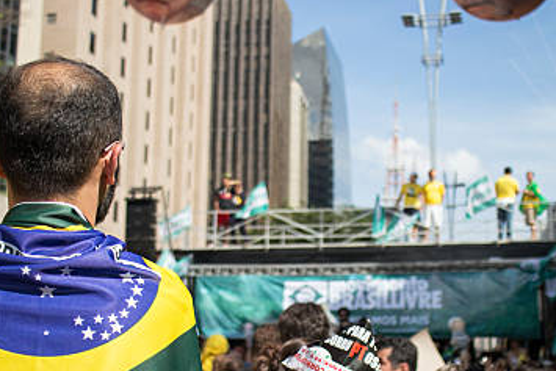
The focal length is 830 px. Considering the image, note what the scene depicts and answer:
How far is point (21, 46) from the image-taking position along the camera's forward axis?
45616 mm

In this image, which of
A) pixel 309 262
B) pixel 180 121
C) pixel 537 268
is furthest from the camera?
pixel 180 121

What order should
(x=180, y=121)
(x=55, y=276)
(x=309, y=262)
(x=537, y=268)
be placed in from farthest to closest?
(x=180, y=121)
(x=309, y=262)
(x=537, y=268)
(x=55, y=276)

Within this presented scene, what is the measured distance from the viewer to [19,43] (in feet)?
150

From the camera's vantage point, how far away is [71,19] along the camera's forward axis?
173 ft

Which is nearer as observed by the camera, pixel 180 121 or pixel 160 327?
pixel 160 327

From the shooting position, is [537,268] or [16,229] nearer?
[16,229]

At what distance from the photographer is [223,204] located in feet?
87.6

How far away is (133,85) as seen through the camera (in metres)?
60.3

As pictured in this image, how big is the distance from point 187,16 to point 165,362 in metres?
10.6

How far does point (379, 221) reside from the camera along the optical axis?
2377 centimetres

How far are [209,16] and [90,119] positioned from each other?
75.8 metres

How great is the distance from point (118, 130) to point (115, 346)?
542 millimetres

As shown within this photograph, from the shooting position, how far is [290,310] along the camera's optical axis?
15.0ft

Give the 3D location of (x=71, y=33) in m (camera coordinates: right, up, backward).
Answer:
(-12.96, 9.53, -52.42)

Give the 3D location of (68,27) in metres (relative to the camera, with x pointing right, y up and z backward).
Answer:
(-13.21, 9.96, -52.61)

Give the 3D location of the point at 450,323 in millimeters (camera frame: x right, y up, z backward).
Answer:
(4241, -3393, -20289)

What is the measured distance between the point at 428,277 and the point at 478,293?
134 cm

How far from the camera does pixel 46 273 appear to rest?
1740 mm

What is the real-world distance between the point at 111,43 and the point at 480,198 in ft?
128

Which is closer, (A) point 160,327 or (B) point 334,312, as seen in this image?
(A) point 160,327

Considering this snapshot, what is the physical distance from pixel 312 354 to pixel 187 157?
68345mm

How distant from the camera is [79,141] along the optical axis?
6.25 feet
